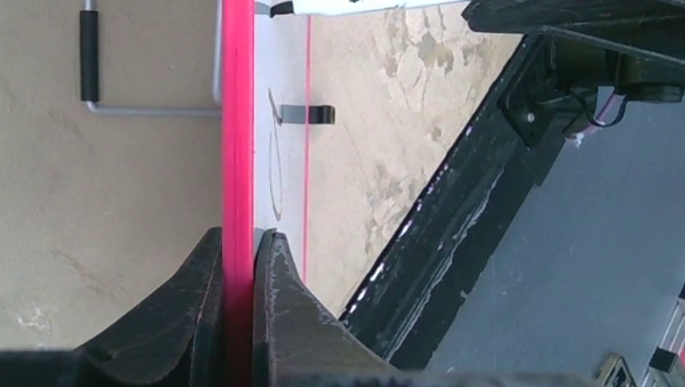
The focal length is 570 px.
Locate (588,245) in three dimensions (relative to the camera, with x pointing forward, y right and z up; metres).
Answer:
(0.714, 0.287, -0.059)

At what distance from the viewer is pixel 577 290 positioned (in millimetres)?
709

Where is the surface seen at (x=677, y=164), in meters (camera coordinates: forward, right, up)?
(0.843, 0.460, 0.043)

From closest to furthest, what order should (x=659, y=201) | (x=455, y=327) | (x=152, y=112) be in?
(x=152, y=112), (x=455, y=327), (x=659, y=201)

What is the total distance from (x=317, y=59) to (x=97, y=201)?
19.3 cm

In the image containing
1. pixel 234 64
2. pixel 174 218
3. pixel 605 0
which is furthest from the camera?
pixel 174 218

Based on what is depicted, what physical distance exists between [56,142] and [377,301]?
11.63 inches

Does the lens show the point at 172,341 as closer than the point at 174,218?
Yes

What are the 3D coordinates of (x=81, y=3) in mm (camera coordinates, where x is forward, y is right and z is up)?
(308, -151, 110)

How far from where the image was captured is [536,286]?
653 mm

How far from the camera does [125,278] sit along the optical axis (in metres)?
0.351

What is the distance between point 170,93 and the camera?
0.351 m

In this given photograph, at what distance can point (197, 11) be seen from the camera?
0.354m

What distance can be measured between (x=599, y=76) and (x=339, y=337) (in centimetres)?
55.1

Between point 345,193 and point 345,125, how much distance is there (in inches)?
2.15

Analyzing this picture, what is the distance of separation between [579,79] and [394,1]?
490mm

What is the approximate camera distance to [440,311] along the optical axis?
0.554 m

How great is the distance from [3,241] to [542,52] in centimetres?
51.4

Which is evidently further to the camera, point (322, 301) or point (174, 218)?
point (322, 301)

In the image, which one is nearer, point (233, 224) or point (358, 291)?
point (233, 224)

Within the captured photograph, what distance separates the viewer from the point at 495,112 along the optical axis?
568mm

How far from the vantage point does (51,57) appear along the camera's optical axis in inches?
11.89

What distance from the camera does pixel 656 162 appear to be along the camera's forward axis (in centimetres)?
79.9
